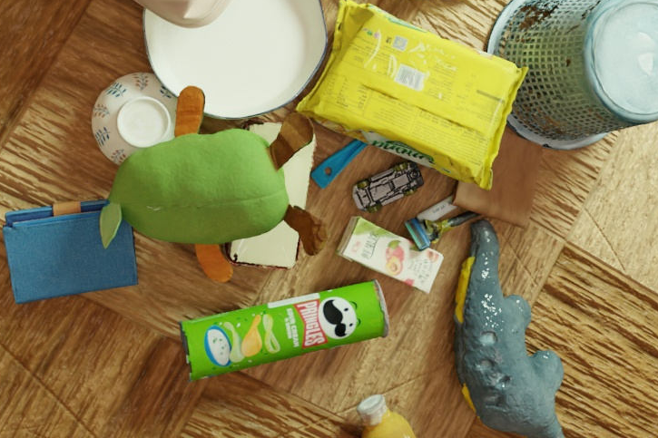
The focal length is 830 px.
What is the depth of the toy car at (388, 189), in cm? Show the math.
Endpoints: (353, 202), (421, 171)
True size: about 9.1 cm
Size in the image = sqrt((421 - 353)^2 + (202 - 171)^2) = 75 px
Depth = focal length * true size / size in the image = 830 * 9.1 / 75 = 100.7 cm
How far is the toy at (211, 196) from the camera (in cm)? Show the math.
Endpoints: (98, 227), (323, 227)
True size: about 23.9 cm
Size in the image = 323 - 98 = 225 px
Depth = focal length * true size / size in the image = 830 * 23.9 / 225 = 88.2 cm
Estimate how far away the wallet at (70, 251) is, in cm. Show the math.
Endpoints: (6, 258), (133, 237)
True size: about 14.3 cm
Size in the image = sqrt((133 - 6)^2 + (258 - 237)^2) = 129 px
Depth = focal length * true size / size in the image = 830 * 14.3 / 129 = 92.0 cm
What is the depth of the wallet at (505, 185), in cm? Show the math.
Endpoints: (515, 133), (488, 218)
True size: about 11.3 cm
Size in the image = sqrt((515 - 488)^2 + (218 - 133)^2) = 89 px
Depth = focal length * true size / size in the image = 830 * 11.3 / 89 = 105.4 cm
